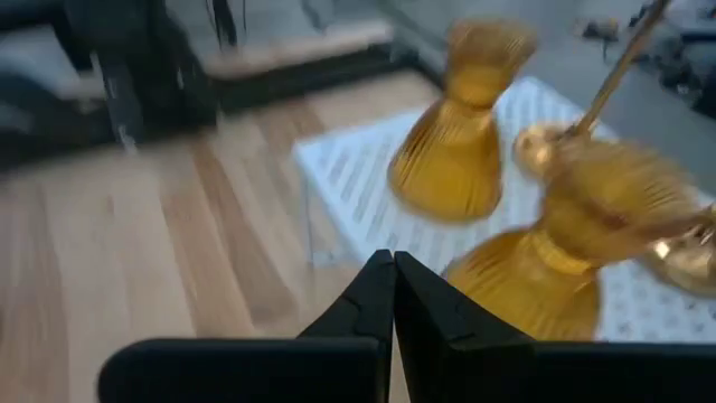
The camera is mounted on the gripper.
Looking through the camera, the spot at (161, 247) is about 13.4 in away.
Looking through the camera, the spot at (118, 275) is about 12.6 in away.
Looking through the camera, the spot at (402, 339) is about 3.5 in away.
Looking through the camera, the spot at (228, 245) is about 13.6 in away.
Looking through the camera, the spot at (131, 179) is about 15.6 in away.
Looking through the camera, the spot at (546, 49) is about 93.8 in away.
